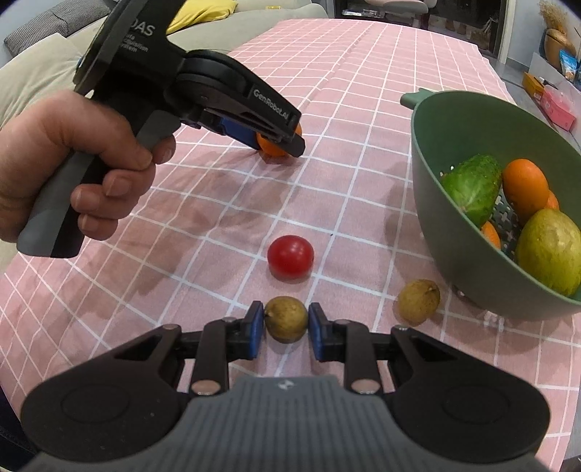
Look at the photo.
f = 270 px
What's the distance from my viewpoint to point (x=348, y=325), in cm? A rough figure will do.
~10cm
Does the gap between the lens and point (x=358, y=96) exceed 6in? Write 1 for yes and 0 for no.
1
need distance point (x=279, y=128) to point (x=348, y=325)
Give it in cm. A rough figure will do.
~12cm
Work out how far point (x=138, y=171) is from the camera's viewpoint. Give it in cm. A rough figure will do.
~13cm
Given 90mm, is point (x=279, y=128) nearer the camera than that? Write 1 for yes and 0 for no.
0
